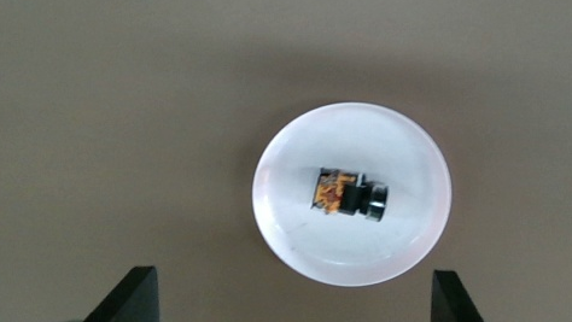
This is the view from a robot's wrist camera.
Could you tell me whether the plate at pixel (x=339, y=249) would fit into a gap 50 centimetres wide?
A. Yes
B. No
A. Yes

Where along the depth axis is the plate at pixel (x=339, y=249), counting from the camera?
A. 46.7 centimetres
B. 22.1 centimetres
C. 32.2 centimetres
A. 46.7 centimetres

